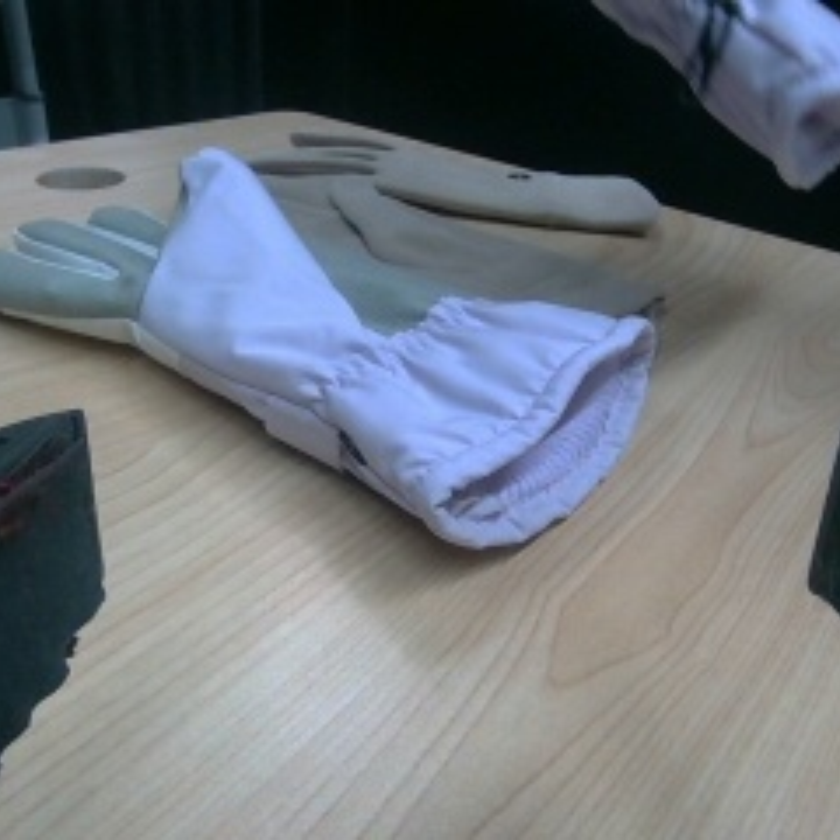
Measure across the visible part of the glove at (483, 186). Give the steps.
Actual span ≈ 22.8 cm
Edges: (265, 154), (656, 213)
Apparent span = √((656 - 265)² + (213 - 154)²) = 395 px
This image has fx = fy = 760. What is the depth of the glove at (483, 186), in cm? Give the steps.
Distance = focal length × actual span / apparent span = 760 × 22.8 / 395 = 43.9 cm
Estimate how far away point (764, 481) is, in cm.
23.0
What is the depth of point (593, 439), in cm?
21.8
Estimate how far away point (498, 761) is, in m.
0.145
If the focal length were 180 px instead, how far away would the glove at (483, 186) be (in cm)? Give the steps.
Distance = focal length × actual span / apparent span = 180 × 22.8 / 395 = 10.4 cm
